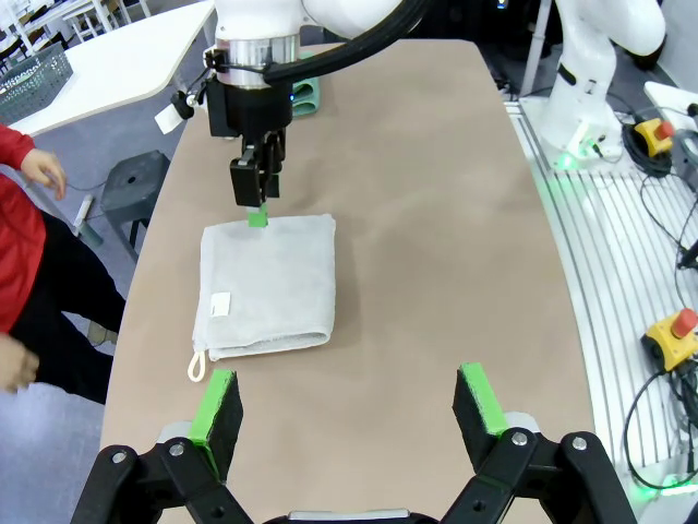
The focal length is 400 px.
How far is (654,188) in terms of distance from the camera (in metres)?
0.69

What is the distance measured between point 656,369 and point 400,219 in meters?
0.51

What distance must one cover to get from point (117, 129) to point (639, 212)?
2730 mm

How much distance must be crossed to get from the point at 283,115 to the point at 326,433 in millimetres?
342

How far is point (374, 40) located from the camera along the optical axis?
0.28 meters

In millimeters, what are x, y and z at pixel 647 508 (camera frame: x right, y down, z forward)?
(454, 363, 389)

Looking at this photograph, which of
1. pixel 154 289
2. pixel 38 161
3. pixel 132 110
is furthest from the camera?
pixel 132 110

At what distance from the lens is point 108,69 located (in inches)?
36.25

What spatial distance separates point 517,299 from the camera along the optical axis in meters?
0.46

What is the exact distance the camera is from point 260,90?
0.36m

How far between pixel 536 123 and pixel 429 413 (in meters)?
0.70

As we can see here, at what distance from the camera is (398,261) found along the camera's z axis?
0.50m

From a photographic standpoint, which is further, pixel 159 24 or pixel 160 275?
pixel 159 24

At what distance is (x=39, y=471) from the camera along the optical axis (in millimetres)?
1167

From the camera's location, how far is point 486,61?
7.140 ft

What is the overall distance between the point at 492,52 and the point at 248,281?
2501 mm

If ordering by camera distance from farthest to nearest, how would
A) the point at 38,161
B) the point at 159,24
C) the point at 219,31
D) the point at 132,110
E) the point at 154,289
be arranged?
the point at 132,110, the point at 159,24, the point at 38,161, the point at 154,289, the point at 219,31

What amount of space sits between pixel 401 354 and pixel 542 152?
1.937ft

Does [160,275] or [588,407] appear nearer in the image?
[588,407]

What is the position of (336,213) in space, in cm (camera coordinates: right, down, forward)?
(-1.6, -7.6, 54.3)

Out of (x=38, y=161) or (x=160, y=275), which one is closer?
(x=160, y=275)

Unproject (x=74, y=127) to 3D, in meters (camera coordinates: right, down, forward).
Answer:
(-2.014, -1.042, 2.292)

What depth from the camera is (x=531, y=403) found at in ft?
1.28
